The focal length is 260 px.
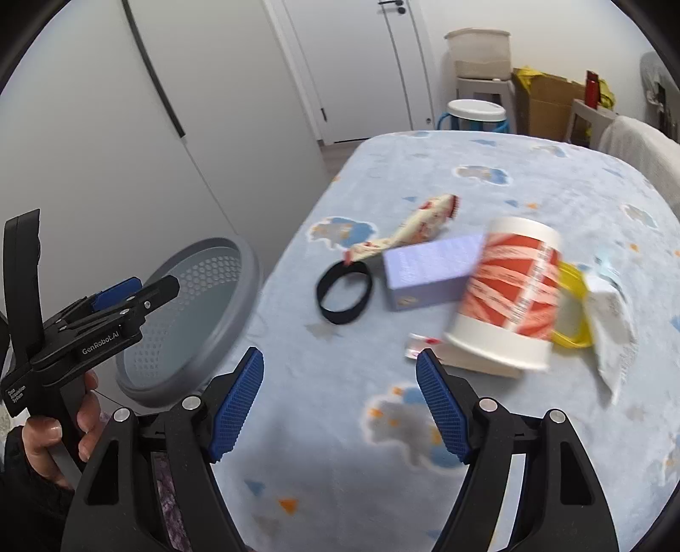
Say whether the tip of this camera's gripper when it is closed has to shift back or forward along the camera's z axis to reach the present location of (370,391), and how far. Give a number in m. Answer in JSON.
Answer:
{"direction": "forward", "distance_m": 0.048}

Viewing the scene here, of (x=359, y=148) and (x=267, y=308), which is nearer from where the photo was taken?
(x=267, y=308)

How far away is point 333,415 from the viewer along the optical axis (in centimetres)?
17.1

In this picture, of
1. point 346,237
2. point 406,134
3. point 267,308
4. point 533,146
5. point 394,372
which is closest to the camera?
point 394,372

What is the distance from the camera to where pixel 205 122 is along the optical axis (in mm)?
466

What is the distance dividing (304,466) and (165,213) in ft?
1.714

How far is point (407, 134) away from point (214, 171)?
45.0 cm

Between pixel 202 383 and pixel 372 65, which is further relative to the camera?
pixel 372 65

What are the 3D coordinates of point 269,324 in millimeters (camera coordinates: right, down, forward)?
(-68, 38, 242)

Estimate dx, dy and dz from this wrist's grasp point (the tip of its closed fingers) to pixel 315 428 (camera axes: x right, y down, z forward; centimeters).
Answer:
(-1.9, 6.7, 3.8)

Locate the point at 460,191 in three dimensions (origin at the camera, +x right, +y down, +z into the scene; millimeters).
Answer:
(157, -123, 303)

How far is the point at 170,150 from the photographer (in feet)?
1.344

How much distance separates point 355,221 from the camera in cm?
31.3

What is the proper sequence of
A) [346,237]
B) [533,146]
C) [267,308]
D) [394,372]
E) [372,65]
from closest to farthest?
[394,372]
[267,308]
[346,237]
[533,146]
[372,65]

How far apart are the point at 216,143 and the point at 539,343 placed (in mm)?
686

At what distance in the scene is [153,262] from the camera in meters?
0.430

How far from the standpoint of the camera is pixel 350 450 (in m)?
0.151

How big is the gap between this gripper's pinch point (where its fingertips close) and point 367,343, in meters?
0.078

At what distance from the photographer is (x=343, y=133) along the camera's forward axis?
1740 mm

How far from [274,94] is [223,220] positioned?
44.8cm

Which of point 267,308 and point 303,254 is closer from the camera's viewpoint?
point 267,308

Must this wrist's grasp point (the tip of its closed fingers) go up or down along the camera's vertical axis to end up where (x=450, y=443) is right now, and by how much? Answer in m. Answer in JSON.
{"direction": "down", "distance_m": 0.017}

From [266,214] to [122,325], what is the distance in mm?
664

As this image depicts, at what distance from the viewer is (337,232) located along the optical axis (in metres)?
0.308

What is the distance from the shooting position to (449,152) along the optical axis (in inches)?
15.13

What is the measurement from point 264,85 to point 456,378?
85.5 cm

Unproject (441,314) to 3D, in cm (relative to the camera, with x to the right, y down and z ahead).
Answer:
(8.2, 2.4, 20.2)
